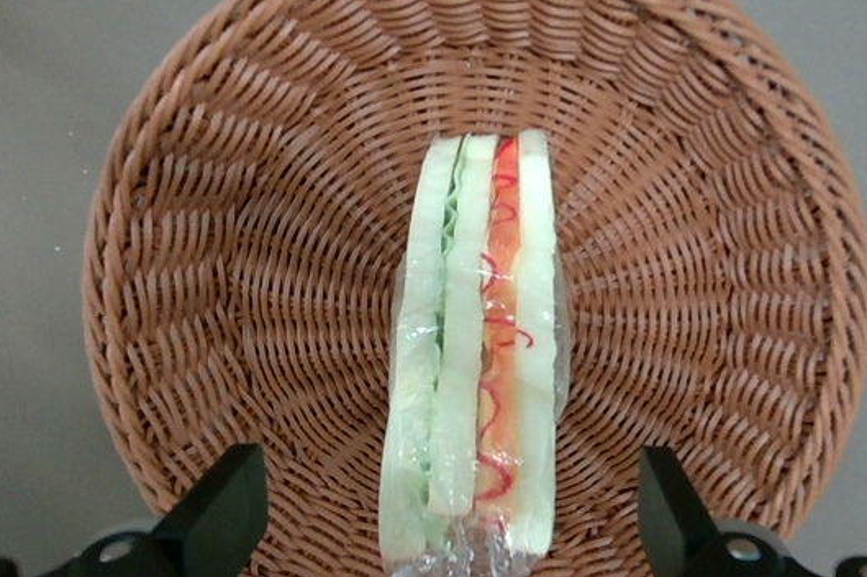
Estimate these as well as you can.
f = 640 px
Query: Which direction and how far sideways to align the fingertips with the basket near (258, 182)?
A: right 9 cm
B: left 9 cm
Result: B
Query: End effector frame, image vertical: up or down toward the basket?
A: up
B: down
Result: A
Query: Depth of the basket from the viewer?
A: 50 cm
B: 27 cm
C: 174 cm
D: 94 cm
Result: B
